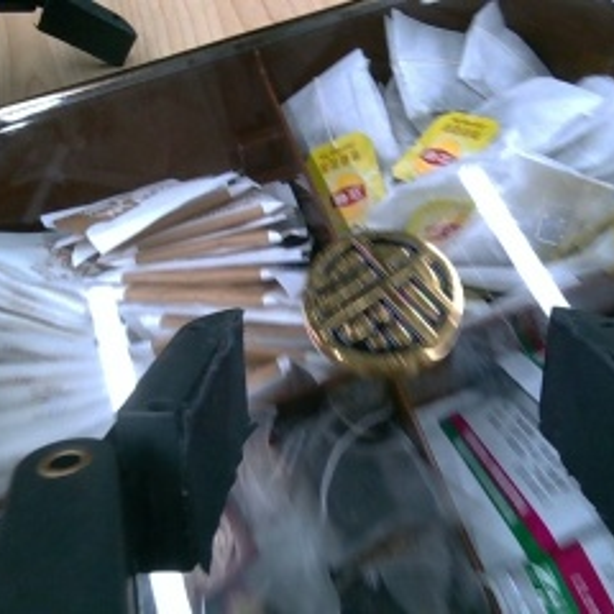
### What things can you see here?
A divided box with a clear lid and a gold-coloured knob, tea bags with yellow tags, brown and white paper packets, other packets, black gripper fingers and a wooden surface.

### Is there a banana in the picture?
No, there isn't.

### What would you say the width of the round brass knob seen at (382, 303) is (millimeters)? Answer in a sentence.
The round brass knob seen at (382, 303) is approximately 33 mm in width.

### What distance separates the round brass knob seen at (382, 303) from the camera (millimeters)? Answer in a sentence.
The depth of the round brass knob seen at (382, 303) is 115 mm.

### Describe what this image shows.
A black gripper is held over a dark divided box of tea bags and paper packets, with a shiny gold-coloured knob on its clear lid.

